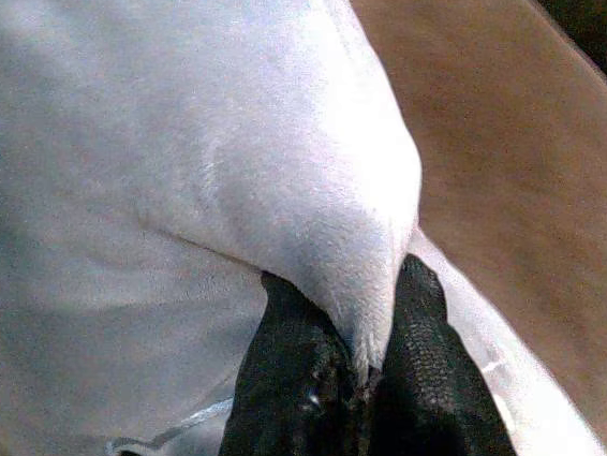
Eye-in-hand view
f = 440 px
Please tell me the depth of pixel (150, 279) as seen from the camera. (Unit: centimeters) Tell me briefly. 11.6 cm, roughly.
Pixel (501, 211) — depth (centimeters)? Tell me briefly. Roughly 29.3 cm from the viewpoint.
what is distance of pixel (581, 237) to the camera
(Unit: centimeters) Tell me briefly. 32.0 cm from the camera.
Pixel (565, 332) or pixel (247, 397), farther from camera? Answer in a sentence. Pixel (565, 332) is further.
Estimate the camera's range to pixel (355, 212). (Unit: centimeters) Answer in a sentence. It's about 6.7 cm away.
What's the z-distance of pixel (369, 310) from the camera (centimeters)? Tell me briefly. Close to 6.3 cm.
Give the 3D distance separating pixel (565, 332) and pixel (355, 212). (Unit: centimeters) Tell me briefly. Around 27.5 cm, point to point.
